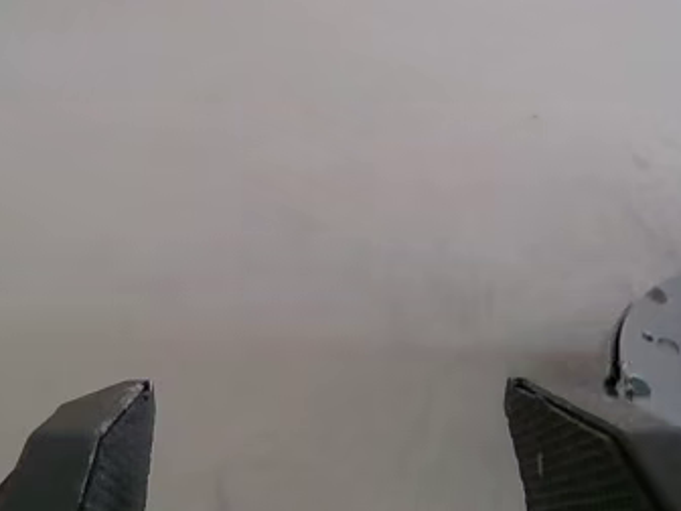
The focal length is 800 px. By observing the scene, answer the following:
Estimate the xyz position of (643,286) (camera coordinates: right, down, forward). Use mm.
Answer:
(92, 10, 255)

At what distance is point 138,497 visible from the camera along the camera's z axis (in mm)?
87

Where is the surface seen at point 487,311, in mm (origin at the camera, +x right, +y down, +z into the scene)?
(41, 16, 232)

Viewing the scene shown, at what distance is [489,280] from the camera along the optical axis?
243 mm

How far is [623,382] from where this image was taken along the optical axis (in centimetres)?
19.5

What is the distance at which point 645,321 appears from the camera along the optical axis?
0.205 meters

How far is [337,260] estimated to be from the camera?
0.777 feet

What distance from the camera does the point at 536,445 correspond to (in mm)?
98

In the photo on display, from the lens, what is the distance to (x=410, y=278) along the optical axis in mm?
237

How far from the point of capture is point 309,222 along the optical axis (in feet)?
0.811

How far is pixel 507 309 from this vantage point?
0.769 ft
